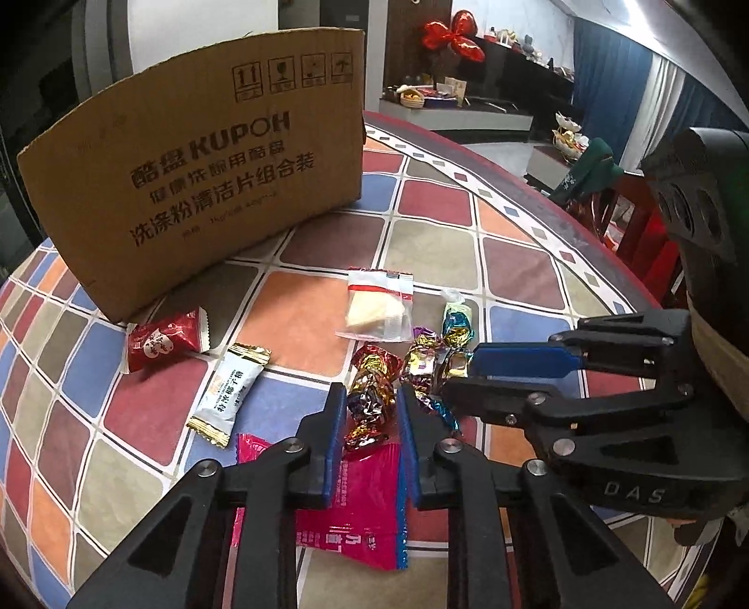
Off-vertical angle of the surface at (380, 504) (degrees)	76
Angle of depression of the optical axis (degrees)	52
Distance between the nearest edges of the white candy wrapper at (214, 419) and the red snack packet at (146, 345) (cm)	1.5
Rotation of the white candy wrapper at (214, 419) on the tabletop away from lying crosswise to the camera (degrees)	74
